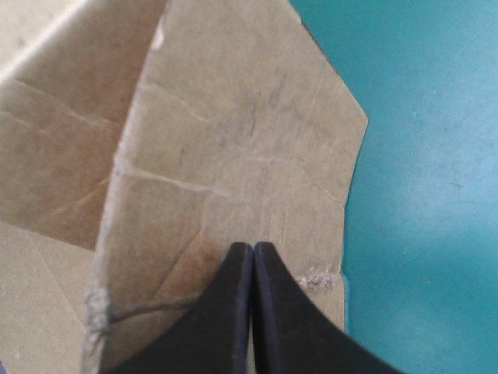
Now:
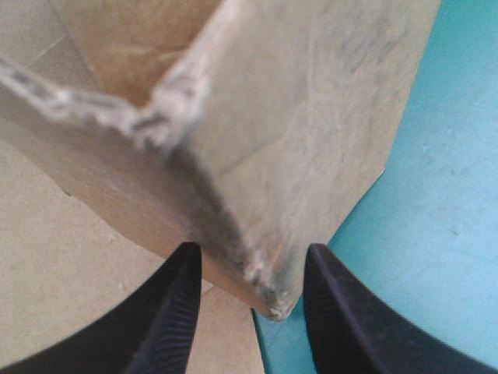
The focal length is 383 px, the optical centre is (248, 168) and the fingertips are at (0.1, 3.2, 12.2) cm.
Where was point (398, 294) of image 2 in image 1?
[419, 251]
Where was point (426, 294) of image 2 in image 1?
[445, 246]
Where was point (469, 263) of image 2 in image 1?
[478, 211]
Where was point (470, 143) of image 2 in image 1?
[457, 99]
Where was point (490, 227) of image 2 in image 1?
[491, 174]
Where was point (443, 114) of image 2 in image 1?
[425, 77]
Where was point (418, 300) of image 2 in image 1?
[439, 253]
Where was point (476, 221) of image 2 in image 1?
[477, 171]
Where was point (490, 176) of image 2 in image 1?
[481, 126]
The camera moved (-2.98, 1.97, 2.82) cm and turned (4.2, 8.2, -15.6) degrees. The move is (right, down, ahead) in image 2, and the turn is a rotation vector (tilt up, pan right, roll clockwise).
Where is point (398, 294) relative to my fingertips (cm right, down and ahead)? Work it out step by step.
In image 1: (419, 251)
Lens distortion: small
Without the rotation = (419, 251) rotated by (-4.2, -8.2, 15.6) degrees = (329, 311)
Parallax in x = 329 - 398 = -69 px
Pixels from centre = 329 - 248 = 81 px
Depth = (focal length · move right - pixels from centre · move ahead) / parallax = (383 · (-2.98) - 81 · 2.82) / (-69) = (-1141.34 - 228.42) / (-69) = -1369.76 / (-69) = 19.9 cm
Right of the camera ≈ 7.7 cm
Down from the camera ≈ 6.4 cm
From the fingertips = (right, down, depth) - fingertips = (7.7, 6.4, 19.9) - (0.1, 3.2, 12.2) = (7.6, 3.2, 7.7) cm
Between the fingers? no
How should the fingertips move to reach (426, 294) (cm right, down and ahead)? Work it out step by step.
In image 1: (445, 246)
Lens distortion: small
Without the rotation = (445, 246) rotated by (-4.2, -8.2, 15.6) degrees = (354, 312)
Parallax in x = 354 - 426 = -72 px
Pixels from centre = 354 - 248 = 106 px
Depth = (focal length · move right - pixels from centre · move ahead) / parallax = (383 · (-2.98) - 106 · 2.82) / (-72) = (-1141.34 - 298.92) / (-72) = -1440.26 / (-72) = 20.0 cm
Right of the camera = (x - centre x) · depth / focal length = (426 - 248) · 20.0 / 383 = 9.3 cm
Down from the camera = (y - centre y) · depth / focal length = (294 - 168) · 20.0 / 383 = 6.6 cm
From the fingertips = (right, down, depth) - fingertips = (9.3, 6.6, 20.0) - (0.1, 3.2, 12.2) = (9.2, 3.4, 7.8) cm
Between the fingers? no
